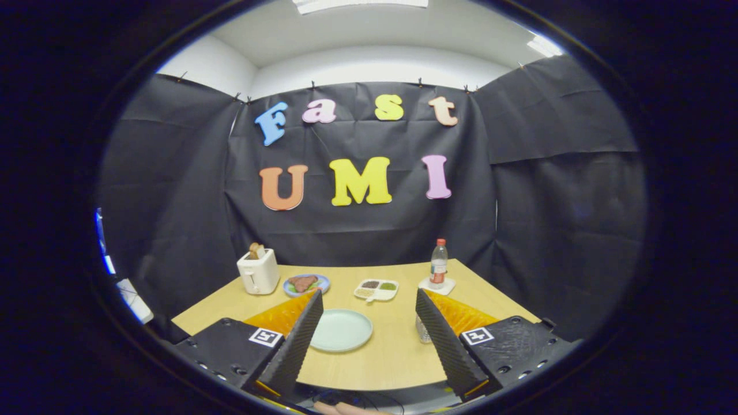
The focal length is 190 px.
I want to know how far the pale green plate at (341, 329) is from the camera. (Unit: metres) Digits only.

0.427

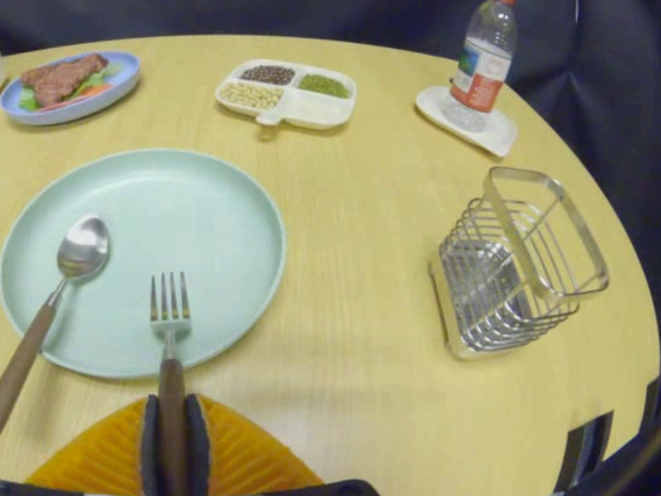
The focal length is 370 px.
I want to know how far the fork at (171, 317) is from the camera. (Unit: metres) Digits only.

0.213

